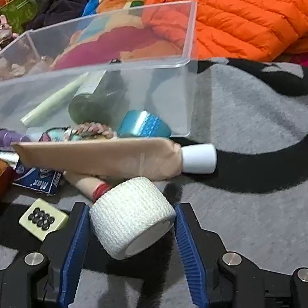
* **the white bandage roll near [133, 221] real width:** 3.6 cm
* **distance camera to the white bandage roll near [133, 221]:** 10.6 cm
